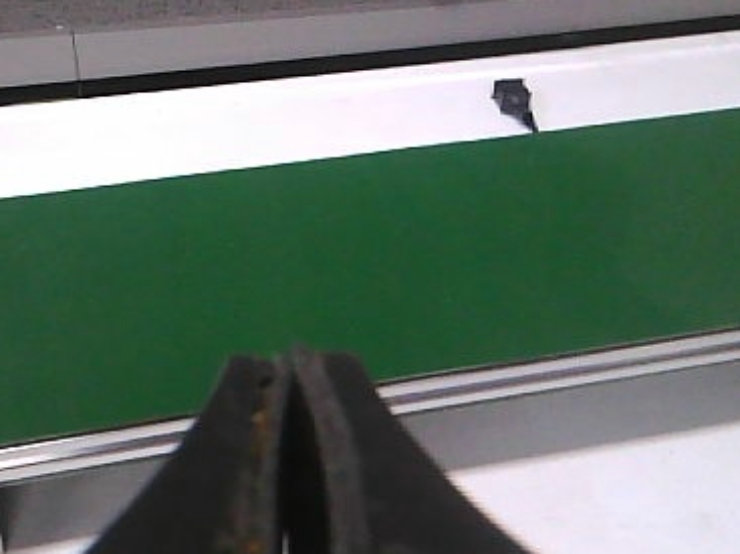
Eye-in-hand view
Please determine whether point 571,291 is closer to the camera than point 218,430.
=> Nope.
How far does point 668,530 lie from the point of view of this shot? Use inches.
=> 18.0 inches.
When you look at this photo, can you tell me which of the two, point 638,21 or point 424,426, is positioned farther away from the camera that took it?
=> Point 638,21.
